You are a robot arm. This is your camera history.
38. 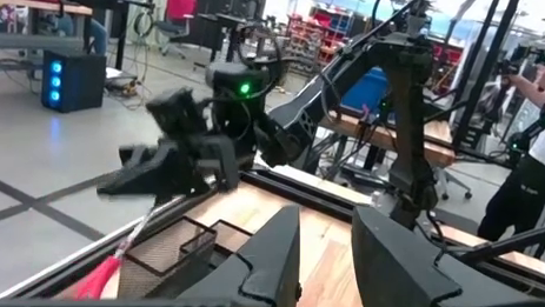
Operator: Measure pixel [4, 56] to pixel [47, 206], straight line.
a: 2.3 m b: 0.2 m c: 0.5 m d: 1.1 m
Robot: a: 2.3 m
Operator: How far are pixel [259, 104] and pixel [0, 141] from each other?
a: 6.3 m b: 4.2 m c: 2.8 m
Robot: c: 2.8 m
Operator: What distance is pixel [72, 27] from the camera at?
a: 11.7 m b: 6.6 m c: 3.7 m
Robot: c: 3.7 m
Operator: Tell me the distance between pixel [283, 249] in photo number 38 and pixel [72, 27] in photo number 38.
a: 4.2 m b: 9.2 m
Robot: a: 4.2 m
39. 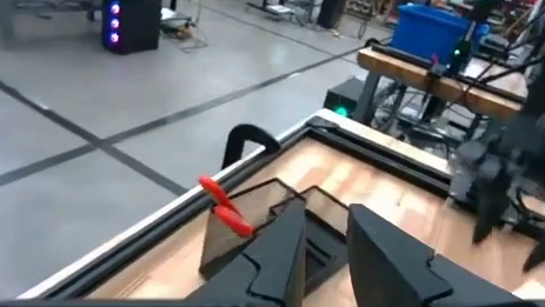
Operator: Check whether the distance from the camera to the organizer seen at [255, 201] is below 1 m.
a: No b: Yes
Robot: b: Yes
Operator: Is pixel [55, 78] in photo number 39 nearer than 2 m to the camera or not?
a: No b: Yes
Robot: a: No
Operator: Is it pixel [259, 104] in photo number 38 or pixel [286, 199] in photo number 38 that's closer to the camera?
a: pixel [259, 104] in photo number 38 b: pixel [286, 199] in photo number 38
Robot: a: pixel [259, 104] in photo number 38
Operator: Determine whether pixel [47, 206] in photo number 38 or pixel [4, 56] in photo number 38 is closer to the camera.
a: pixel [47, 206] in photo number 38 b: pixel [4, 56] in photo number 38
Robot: a: pixel [47, 206] in photo number 38
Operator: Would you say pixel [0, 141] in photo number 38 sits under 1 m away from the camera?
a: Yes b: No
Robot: b: No
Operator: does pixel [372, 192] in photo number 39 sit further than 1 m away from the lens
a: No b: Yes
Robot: a: No
